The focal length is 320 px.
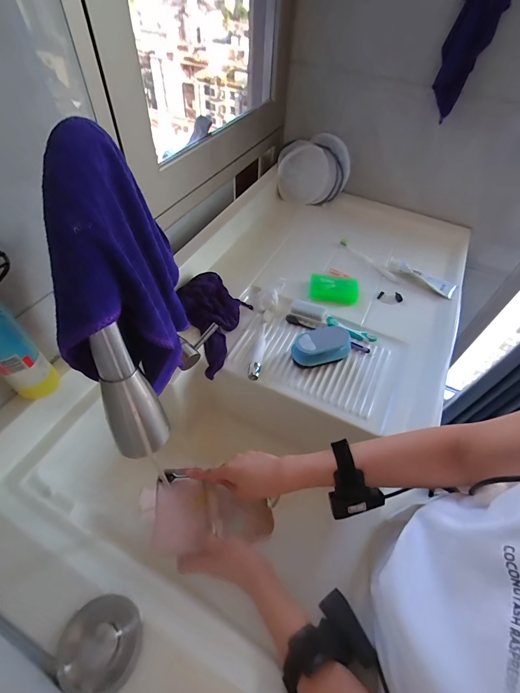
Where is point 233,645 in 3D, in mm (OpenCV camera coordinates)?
(-30, 336, 364)

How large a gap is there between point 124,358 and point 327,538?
0.560 metres

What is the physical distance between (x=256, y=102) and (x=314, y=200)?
307 millimetres

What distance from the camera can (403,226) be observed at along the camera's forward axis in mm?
1003

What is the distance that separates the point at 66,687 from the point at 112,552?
0.122 m

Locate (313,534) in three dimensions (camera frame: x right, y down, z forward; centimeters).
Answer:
(10.4, 36.2, 62.3)

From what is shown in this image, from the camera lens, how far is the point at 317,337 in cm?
60.7

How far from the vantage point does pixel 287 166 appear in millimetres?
986

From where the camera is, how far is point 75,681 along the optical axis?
32.9 cm

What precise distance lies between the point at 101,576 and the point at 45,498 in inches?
5.66

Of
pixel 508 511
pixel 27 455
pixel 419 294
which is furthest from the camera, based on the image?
pixel 419 294

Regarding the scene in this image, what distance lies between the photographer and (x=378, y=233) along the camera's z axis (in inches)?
42.00

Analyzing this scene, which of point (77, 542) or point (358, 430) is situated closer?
point (77, 542)

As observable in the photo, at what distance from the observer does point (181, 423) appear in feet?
2.201

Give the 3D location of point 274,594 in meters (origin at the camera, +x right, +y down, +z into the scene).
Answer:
(0.018, 0.309, 0.402)

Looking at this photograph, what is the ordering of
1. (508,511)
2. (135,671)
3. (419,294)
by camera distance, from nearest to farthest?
(508,511) < (135,671) < (419,294)

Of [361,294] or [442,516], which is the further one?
[361,294]

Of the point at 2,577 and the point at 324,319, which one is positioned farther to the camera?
the point at 324,319

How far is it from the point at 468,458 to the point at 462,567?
147mm

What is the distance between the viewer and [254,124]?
90.2cm

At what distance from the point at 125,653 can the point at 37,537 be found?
17.9cm

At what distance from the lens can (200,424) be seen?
27.12 inches

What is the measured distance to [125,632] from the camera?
0.359 metres
